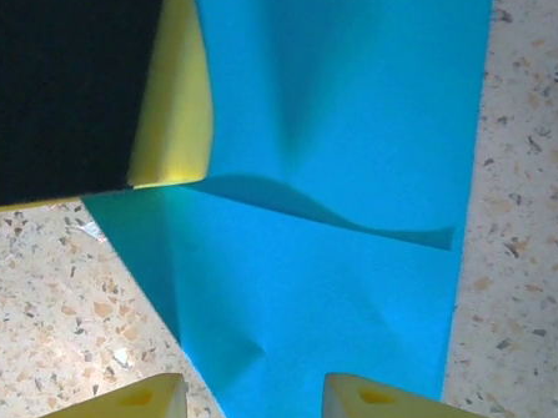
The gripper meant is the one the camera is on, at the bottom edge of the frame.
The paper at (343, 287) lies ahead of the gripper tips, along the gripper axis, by 3.2 cm.
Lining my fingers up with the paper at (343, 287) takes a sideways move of 2.2 cm to the right.
